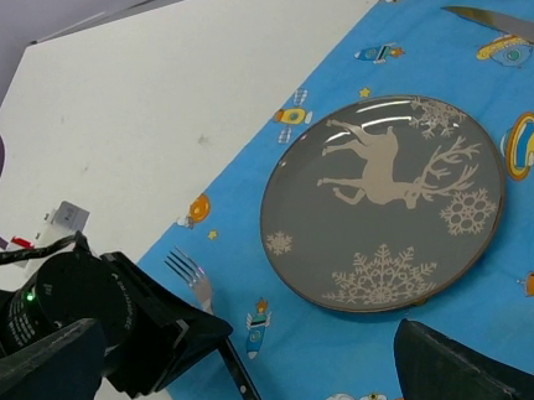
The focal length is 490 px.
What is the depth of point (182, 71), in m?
0.651
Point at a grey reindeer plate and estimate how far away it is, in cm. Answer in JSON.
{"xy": [383, 203], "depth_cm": 43.2}
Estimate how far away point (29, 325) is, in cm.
22.2
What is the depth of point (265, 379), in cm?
42.6
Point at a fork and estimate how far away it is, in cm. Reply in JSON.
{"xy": [182, 265], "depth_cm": 50.5}
